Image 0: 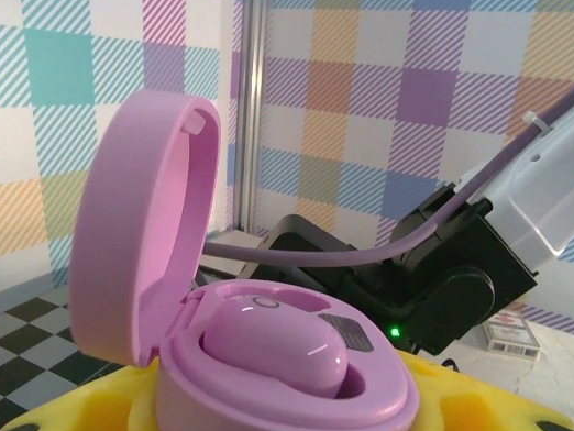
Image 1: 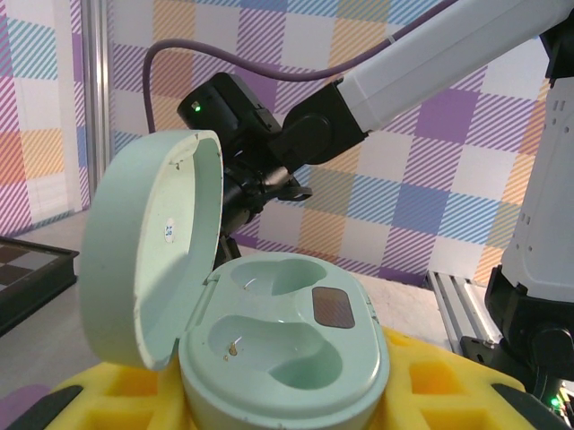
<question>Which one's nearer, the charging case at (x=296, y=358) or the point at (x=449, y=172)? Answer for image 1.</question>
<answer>the charging case at (x=296, y=358)</answer>
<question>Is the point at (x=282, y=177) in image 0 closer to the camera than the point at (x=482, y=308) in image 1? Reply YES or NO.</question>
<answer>NO</answer>
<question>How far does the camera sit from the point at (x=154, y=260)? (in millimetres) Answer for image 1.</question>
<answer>around 74 millimetres</answer>
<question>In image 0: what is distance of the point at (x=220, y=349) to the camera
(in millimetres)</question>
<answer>around 58 millimetres</answer>
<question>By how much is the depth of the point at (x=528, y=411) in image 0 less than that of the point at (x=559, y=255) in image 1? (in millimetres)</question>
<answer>238 millimetres</answer>
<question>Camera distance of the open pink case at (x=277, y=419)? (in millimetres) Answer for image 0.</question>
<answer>around 49 millimetres</answer>
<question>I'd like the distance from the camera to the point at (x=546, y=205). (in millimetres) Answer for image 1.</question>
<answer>around 299 millimetres</answer>
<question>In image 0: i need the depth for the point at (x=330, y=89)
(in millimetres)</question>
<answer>around 792 millimetres</answer>
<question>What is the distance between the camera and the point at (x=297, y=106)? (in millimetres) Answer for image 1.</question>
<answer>around 306 millimetres</answer>
